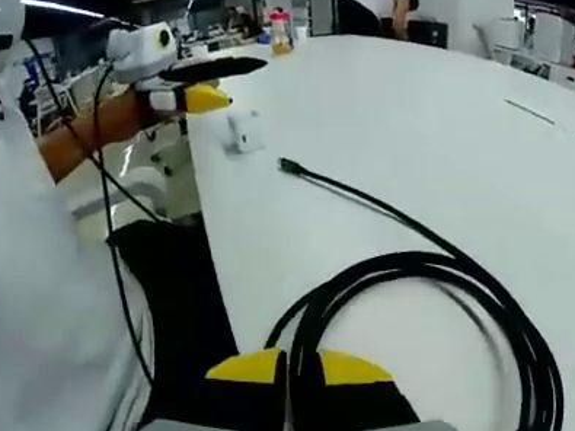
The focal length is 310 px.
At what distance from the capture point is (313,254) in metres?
0.198

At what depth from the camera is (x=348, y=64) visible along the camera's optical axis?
2.539ft

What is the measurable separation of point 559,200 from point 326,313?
25.9 cm

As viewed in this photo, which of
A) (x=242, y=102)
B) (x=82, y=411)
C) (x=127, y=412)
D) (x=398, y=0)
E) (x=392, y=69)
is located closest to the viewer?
(x=82, y=411)

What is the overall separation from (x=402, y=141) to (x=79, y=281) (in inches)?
14.65

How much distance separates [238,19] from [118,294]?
6.797 m

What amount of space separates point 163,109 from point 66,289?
0.739 feet

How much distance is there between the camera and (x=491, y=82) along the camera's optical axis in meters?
0.617

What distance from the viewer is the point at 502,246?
7.06 inches

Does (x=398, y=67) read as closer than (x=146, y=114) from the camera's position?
No

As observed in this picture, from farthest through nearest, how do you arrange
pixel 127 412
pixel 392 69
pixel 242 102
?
1. pixel 392 69
2. pixel 242 102
3. pixel 127 412

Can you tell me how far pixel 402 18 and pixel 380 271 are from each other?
112.59 inches

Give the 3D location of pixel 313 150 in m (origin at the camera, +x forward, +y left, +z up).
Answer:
(0.323, -0.028, 0.069)

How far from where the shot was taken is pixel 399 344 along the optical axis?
13.8 cm

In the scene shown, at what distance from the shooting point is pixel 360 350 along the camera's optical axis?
0.139 m

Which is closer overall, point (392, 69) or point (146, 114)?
point (146, 114)

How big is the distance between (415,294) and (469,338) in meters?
0.042

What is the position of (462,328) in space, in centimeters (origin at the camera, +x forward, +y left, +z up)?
(13.8, -9.3, -6.1)

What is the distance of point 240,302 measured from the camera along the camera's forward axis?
0.565 ft

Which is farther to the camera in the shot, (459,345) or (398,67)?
(398,67)

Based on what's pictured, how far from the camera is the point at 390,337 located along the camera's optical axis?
0.142 metres

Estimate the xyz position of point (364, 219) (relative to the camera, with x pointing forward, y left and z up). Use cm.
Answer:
(22.2, -5.7, -0.3)

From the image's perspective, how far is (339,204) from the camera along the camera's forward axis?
9.43 inches
